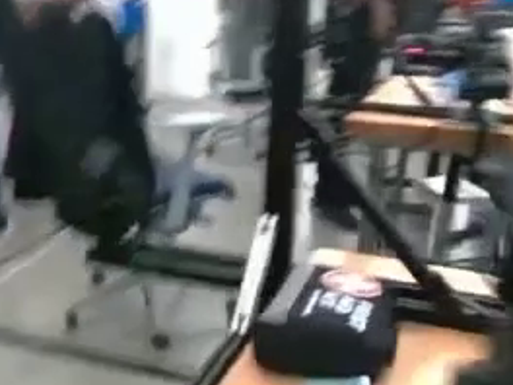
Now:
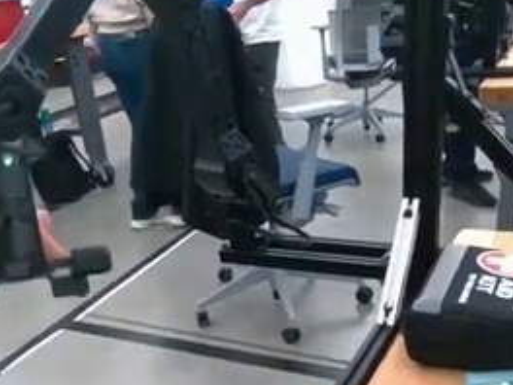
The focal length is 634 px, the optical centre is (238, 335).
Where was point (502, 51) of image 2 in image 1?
[368, 87]
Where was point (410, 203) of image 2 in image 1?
[269, 220]
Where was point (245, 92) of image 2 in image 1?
[125, 97]
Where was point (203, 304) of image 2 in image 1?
[73, 306]
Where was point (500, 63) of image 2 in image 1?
[365, 98]
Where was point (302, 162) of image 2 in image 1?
[179, 172]
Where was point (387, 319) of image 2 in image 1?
[240, 328]
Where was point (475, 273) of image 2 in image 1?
[319, 289]
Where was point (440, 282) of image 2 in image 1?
[288, 296]
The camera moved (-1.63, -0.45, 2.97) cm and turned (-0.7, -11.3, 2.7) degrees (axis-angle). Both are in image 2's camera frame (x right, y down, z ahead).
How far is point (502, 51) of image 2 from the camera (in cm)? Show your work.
In image 1: (368, 87)
Lens distortion: small
Corrected for the turn = (368, 87) rotated by (0.7, 11.3, -2.7) degrees = (493, 53)
Disparity in x = 493 - 502 = -9 px, too small to triangulate
Depth by eye ≈ 205.7 cm
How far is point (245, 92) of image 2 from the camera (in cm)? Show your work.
In image 1: (125, 97)
Lens distortion: small
Corrected for the turn = (125, 97) rotated by (0.7, 11.3, -2.7) degrees = (240, 95)
Disparity in x = 240 - 245 = -5 px, too small to triangulate
Depth by eye ≈ 190.6 cm
